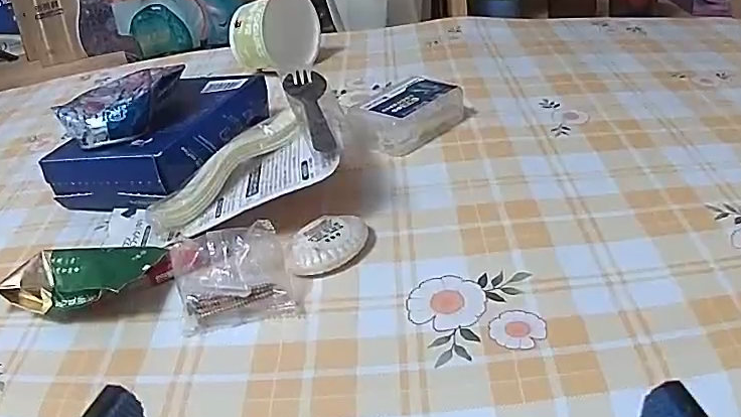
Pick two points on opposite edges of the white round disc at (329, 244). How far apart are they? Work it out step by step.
Physical size ~ 4.8 cm
Opposite edges: (290, 267), (365, 224)
Apparent size = sqrt((365 - 290)**2 + (267 - 224)**2) = 86 px
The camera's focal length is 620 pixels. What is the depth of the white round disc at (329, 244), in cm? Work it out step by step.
Depth = focal length * physical size / apparent size = 620 * 4.8 / 86 = 34.6 cm
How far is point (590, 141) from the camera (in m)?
0.43
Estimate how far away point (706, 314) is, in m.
0.27
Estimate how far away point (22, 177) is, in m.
0.47
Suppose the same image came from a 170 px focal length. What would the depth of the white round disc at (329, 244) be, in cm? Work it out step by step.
Depth = focal length * physical size / apparent size = 170 * 4.8 / 86 = 9.5 cm
